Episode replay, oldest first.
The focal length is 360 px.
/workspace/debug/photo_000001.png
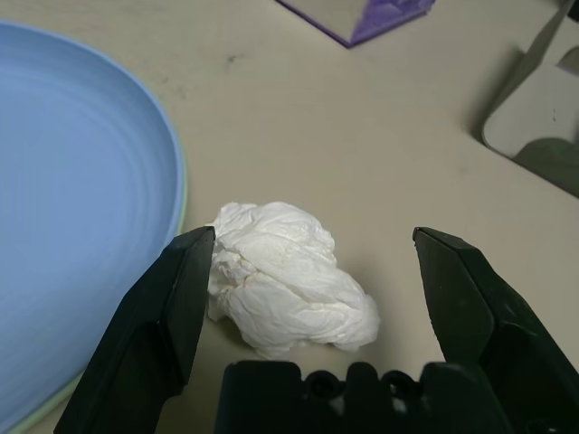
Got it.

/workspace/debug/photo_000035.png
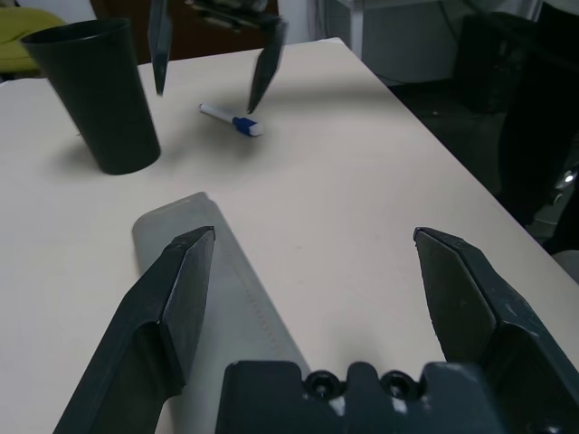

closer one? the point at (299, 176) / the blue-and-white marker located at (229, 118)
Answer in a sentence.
That's the point at (299, 176).

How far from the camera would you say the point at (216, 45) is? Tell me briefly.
Roughly 1.246 meters from the viewpoint.

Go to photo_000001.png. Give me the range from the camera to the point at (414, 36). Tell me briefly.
Somewhere near 0.292 meters.

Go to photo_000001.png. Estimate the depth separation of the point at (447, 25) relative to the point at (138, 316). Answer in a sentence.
The point at (447, 25) sits 0.237 meters further back.

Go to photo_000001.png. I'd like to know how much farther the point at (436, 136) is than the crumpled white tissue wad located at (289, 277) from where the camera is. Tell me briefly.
Something like 0.106 meters.

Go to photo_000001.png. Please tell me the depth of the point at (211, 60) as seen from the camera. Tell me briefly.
Close to 0.232 meters.

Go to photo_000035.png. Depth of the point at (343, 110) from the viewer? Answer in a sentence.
It's 0.388 meters away.

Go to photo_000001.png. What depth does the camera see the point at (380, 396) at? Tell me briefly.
Maybe 0.058 meters.

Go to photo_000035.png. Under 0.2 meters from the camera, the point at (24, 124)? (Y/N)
N

